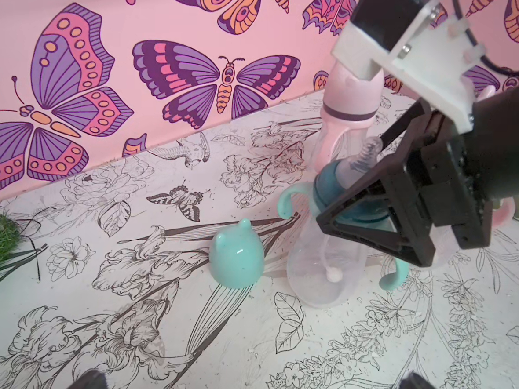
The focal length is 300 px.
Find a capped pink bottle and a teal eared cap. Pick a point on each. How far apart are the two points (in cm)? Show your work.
Capped pink bottle: pixel (349, 99), depth ≈ 34.3 cm
Teal eared cap: pixel (235, 259), depth ≈ 32.6 cm
Difference across the image ≈ 21.5 cm
Depth difference = 34.3 − 32.6 = 1.7 cm
Straight-line distance = √(difference across the image² + depth difference²) = √(21.5² + 1.7²) = 21.6 cm
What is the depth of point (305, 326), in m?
0.316
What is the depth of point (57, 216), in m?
0.425
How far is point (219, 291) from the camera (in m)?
0.345
